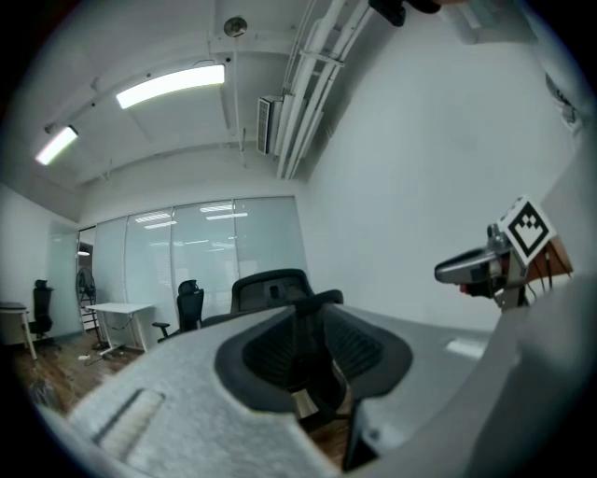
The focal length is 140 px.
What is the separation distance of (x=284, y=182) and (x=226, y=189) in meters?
1.020

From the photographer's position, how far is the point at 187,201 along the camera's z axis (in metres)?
1.911

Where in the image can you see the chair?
(279, 289)

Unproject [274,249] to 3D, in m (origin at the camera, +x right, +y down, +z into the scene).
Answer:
(-0.456, 0.186, 2.183)

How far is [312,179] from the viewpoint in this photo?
2293 mm

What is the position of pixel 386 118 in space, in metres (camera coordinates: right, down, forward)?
(0.656, -0.951, 0.816)

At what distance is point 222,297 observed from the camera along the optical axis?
1818 mm

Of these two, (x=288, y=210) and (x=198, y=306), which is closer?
(x=198, y=306)

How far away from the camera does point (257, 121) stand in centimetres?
143.3

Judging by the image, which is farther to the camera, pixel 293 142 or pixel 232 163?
pixel 232 163

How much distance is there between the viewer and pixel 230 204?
2126mm

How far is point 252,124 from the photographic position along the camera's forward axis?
1.863 metres

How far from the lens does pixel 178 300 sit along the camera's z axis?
3.701ft

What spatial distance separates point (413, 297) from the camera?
0.845 m

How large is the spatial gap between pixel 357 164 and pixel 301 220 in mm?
1332

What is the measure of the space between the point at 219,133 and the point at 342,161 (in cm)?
203.7

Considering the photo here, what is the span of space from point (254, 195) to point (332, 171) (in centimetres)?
133.3

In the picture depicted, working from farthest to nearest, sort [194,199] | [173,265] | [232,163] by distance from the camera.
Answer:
[232,163] > [194,199] > [173,265]
